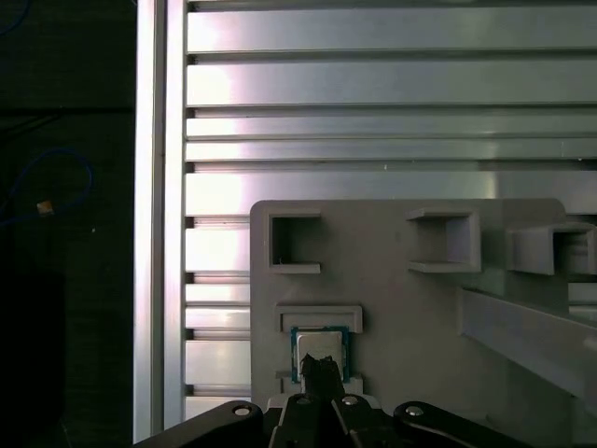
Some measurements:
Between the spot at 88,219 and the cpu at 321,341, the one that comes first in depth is the cpu at 321,341.
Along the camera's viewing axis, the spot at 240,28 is 27.0 centimetres out.
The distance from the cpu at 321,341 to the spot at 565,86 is 25.1 centimetres.
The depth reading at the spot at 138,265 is 26.5 centimetres.
